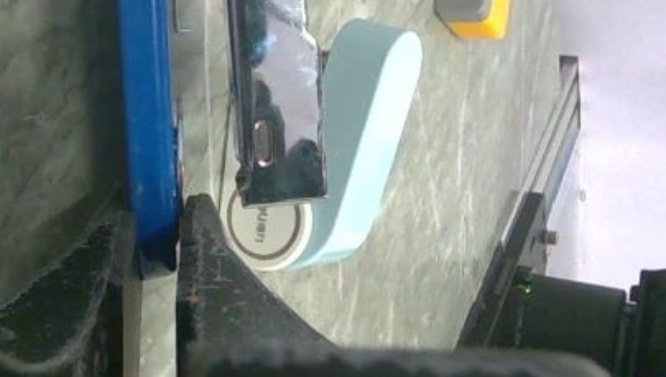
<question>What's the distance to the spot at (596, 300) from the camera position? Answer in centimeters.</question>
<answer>44.6 cm</answer>
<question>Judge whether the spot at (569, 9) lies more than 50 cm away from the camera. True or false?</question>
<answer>true</answer>
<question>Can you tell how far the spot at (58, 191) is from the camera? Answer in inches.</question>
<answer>5.2 in</answer>
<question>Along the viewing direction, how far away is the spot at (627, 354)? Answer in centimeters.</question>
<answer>42.7 cm</answer>
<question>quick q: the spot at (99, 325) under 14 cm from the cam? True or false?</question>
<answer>true</answer>
